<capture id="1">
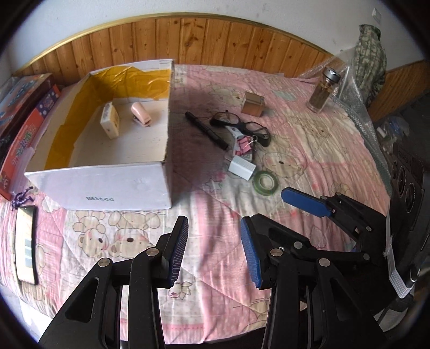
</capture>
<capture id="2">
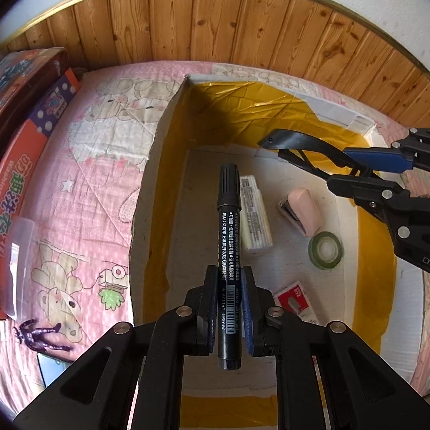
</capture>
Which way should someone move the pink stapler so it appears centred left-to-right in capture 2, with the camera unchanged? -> left
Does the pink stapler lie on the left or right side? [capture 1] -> left
